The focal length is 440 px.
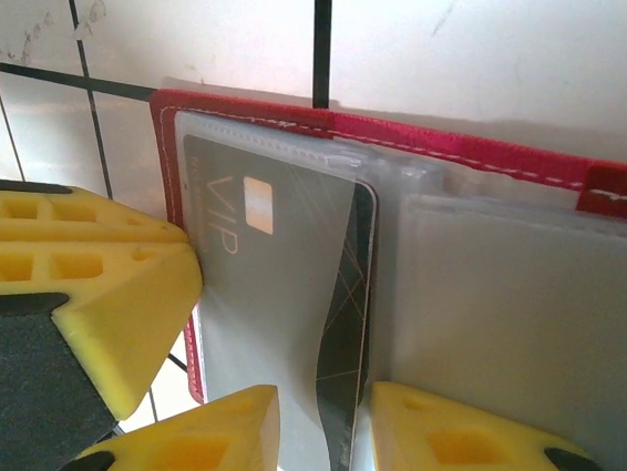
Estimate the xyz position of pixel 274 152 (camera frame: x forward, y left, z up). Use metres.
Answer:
(0.087, 0.008, 0.016)

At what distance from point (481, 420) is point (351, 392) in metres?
0.028

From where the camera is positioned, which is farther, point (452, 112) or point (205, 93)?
point (205, 93)

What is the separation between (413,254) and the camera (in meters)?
0.072

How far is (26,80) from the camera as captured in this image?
0.587ft

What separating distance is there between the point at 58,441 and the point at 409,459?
0.246 ft

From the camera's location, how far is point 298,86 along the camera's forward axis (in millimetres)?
86

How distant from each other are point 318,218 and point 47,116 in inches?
5.90

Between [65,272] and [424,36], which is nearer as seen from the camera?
[424,36]

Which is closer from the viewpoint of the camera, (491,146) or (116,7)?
(491,146)

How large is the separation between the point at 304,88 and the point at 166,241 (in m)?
0.055

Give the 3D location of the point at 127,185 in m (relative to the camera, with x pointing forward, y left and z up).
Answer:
(0.149, 0.063, 0.017)

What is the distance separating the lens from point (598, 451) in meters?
0.064

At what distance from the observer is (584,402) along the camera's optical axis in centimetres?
6.3

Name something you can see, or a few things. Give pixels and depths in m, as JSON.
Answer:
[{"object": "grey VIP card", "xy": [271, 295], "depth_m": 0.100}]

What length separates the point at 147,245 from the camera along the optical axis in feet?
0.348

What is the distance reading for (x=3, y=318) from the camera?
7.4 cm

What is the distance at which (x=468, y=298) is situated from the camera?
6.9cm
